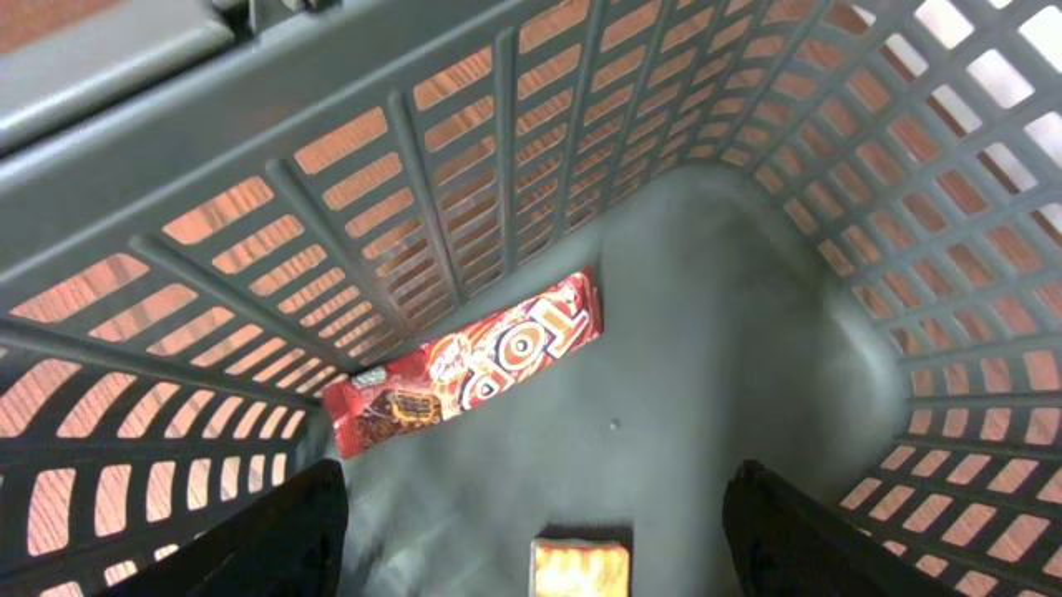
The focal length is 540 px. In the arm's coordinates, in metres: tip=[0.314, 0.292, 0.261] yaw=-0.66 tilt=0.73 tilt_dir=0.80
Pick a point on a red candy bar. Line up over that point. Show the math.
Red candy bar: pixel (437, 382)
Where the gripper would land: (489, 458)
Error right in the picture ≈ -0.033 m
Error up in the picture ≈ 0.043 m
Picture right, in the arm's axes = (cos(yaw), sin(yaw)) = (cos(-0.66), sin(-0.66)) = (0.790, -0.613)
Picture up, in the arm's axes = (-sin(yaw), cos(yaw)) = (0.613, 0.790)
Move = error right × picture right + error up × picture up = -0.033 × (0.790, -0.613) + 0.043 × (0.613, 0.790) = (0.000, 0.054) m
Goal = tip + move = (0.314, 0.292) + (0.000, 0.054) = (0.314, 0.346) m
Length of the move = √(0.000² + 0.054²) = 0.054 m
Lined up to begin with (within 0.02 m)? 0.054 ≥ 0.02, so no
